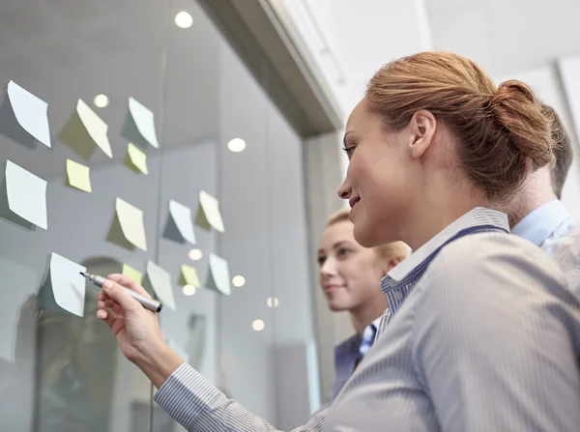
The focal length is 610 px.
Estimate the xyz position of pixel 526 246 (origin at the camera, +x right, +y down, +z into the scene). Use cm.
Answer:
(24, 3, 63)

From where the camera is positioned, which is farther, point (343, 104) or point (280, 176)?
point (343, 104)

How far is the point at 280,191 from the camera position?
84.0 inches

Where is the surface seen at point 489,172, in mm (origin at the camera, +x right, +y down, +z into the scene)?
(265, -58, 811)

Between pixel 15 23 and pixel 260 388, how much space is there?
109 centimetres

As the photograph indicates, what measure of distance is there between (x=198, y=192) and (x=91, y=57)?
0.43m

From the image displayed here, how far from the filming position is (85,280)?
1.10 metres

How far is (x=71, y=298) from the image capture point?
3.47 ft

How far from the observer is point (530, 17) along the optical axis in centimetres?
306

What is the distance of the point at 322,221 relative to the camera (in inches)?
94.2

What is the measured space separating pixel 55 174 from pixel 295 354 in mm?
1109

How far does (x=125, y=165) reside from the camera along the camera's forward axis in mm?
1260

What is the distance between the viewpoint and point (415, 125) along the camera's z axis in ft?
2.72

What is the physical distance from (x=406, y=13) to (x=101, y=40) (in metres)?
1.67

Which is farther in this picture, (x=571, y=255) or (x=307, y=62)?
(x=307, y=62)

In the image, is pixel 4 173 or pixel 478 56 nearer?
pixel 4 173

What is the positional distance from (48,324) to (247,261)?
795 mm

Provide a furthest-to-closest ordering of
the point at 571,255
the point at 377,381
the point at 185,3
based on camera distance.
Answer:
the point at 185,3 > the point at 571,255 > the point at 377,381

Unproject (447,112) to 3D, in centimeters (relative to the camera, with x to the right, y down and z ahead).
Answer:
(21, -14, 83)

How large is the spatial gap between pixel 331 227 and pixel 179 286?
65 centimetres

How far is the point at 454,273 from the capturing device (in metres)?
0.58

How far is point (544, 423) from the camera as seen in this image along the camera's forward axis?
1.68 feet

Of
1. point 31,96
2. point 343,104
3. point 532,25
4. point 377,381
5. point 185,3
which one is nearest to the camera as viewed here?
point 377,381
